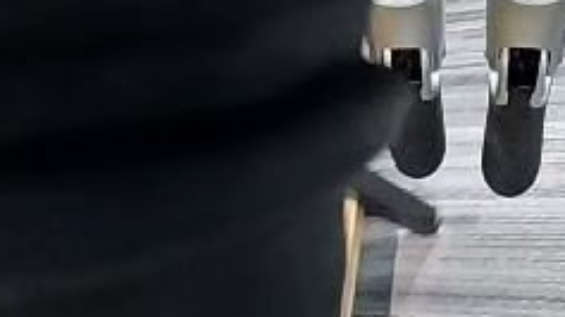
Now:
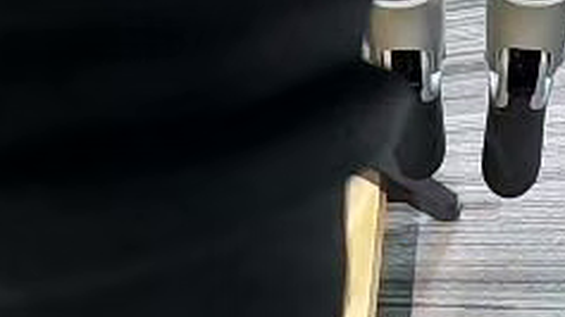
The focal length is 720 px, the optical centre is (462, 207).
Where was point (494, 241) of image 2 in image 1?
[471, 256]
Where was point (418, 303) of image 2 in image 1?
[394, 316]
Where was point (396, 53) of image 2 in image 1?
on the gripper
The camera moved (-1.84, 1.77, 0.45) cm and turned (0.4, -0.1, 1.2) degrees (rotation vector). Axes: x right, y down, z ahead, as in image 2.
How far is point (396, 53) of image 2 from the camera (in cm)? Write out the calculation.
Match in image 1: it moves with the camera, so can't triangulate
Depth ≈ 13.4 cm
